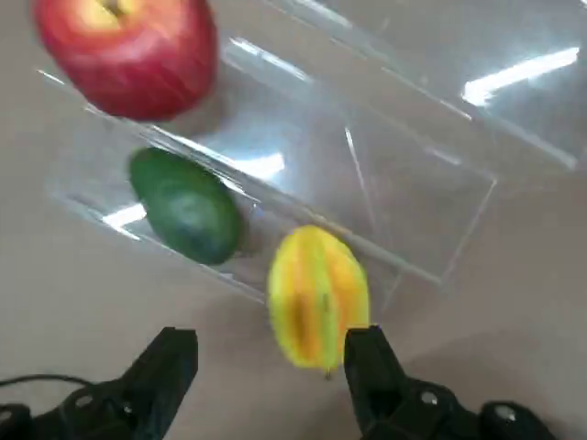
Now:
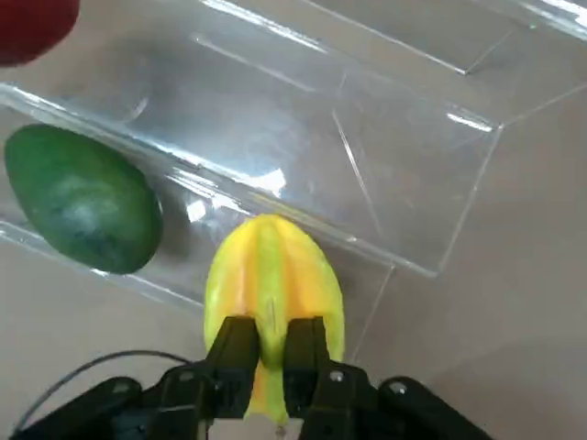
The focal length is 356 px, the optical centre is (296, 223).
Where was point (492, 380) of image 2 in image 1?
[469, 358]
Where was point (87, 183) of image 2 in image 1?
[198, 200]
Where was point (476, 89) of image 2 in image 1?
[479, 132]
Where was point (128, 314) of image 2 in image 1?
[194, 292]
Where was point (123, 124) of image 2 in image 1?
[198, 140]
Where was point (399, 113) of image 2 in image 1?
[418, 147]
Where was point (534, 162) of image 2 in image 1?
[518, 193]
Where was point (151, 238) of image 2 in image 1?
[236, 240]
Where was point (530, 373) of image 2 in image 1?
[498, 354]
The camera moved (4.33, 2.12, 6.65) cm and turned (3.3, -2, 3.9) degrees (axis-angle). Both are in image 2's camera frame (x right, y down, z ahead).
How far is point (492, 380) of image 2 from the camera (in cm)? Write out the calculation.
In image 1: (469, 358)
Lens distortion: small
Corrected for the turn = (469, 358) rotated by (-3.3, 2, -3.9) degrees = (499, 372)
Parallax in y = 372 - 380 = -8 px, too small to triangulate
Depth by eye: about 25.9 cm
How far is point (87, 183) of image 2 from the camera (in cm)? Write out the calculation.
In image 1: (198, 200)
Lens distortion: small
Corrected for the turn = (198, 200) rotated by (-3.3, 2, -3.9) degrees = (211, 227)
Parallax in x = 211 - 87 = 124 px
Pixels from centre = 211 - 296 = -85 px
Depth = (focal length * move right - pixels from centre * move ahead) / parallax = (356 * 4.33 - (-85) * 6.65) / 124 = (1541.48 - (-565.25)) / 124 = 2106.73 / 124 = 17.0 cm
